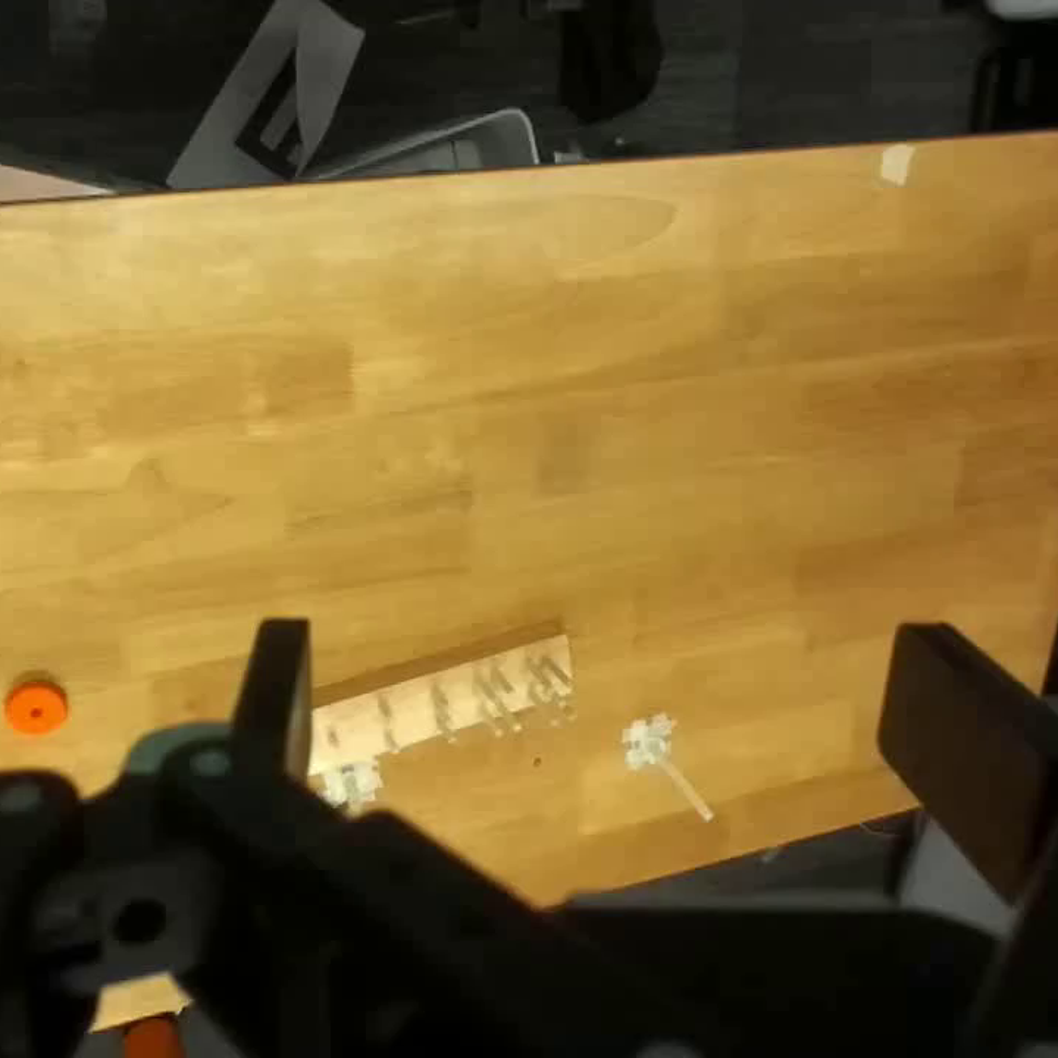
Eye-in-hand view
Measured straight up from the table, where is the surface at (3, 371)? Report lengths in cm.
0.0 cm

